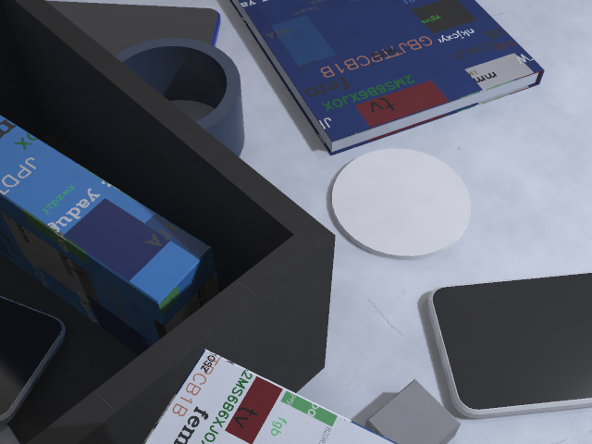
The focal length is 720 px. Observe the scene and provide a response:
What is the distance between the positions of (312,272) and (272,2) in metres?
0.32

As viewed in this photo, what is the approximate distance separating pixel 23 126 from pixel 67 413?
273mm

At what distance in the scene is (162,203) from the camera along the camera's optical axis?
15.49 inches

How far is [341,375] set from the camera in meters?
0.38

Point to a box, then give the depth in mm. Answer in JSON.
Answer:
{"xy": [62, 221], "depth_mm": 332}

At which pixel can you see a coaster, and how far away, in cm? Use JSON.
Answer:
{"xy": [400, 203], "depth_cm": 44.8}

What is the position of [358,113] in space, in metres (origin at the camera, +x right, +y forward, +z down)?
(0.041, 0.481, -0.072)

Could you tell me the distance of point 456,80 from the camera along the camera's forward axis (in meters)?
0.50

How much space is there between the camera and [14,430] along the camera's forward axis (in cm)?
36.1

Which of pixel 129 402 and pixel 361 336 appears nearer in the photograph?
pixel 129 402

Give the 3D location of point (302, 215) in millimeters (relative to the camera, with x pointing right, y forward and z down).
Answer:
(3, 296, -2)

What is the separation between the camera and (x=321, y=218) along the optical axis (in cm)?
44.6

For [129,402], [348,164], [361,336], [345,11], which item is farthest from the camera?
[345,11]

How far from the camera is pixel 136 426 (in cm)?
26.3

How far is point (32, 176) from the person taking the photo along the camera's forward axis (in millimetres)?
349

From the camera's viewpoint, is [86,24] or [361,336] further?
[86,24]

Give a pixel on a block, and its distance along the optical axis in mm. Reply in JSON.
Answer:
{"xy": [413, 418], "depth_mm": 351}

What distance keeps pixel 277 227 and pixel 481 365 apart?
0.492ft

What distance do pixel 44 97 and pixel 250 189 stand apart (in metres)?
0.21

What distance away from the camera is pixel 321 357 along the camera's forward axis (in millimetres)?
372
